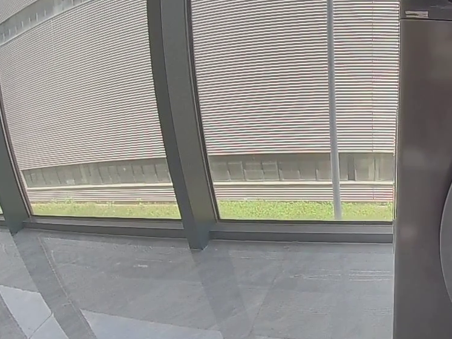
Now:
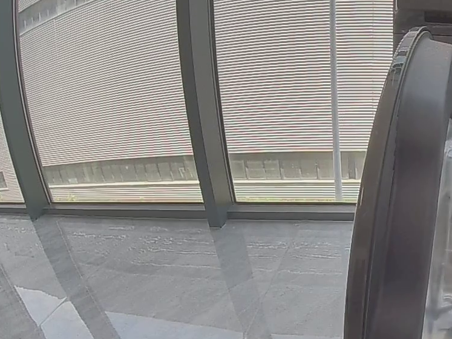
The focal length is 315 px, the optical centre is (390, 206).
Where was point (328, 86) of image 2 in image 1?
[325, 88]
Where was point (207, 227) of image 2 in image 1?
[185, 246]
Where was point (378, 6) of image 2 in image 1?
[379, 6]
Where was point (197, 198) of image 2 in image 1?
[175, 211]
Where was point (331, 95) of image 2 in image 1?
[329, 97]
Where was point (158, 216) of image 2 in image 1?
[138, 233]
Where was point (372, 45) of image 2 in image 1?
[373, 45]
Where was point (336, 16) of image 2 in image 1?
[333, 15]
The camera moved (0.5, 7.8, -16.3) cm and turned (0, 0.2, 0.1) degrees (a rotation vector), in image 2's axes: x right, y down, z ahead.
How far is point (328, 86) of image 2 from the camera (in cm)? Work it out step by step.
Match in image 1: (325, 88)
Lens distortion: too large to triangulate
Estimated depth ≈ 122.5 cm
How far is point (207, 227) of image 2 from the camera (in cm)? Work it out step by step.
Match in image 1: (185, 246)
Lens distortion: too large to triangulate
Estimated depth ≈ 130.9 cm
